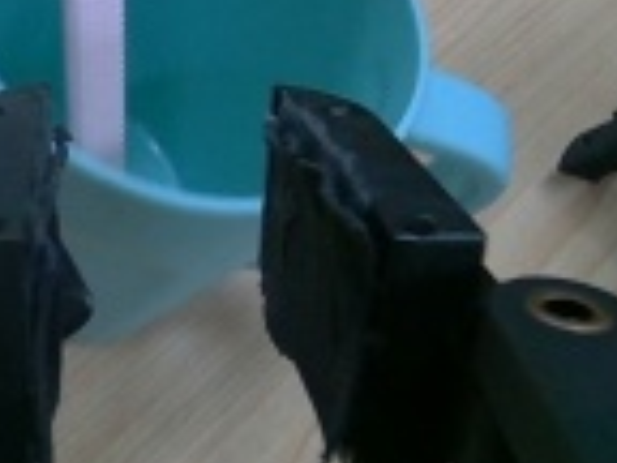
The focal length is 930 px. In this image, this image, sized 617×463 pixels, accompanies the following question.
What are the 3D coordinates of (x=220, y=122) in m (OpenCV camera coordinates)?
(-0.022, -0.027, 0.230)

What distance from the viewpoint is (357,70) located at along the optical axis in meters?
0.187

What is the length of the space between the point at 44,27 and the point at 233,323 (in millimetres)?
91

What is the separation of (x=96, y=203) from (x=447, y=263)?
74 millimetres

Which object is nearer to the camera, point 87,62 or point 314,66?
point 87,62

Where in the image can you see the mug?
[19, 66]

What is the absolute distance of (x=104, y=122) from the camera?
163 millimetres

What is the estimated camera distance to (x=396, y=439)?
86 millimetres

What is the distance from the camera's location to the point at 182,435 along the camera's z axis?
0.752 feet

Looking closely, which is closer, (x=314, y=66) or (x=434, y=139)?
(x=434, y=139)

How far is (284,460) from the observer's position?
23.9 centimetres

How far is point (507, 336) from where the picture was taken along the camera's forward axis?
0.075 meters

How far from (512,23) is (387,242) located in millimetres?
284

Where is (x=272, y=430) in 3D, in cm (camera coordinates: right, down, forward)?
(-1.0, 4.9, 24.1)

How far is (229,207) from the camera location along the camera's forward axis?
14.1cm

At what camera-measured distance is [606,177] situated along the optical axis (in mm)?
333
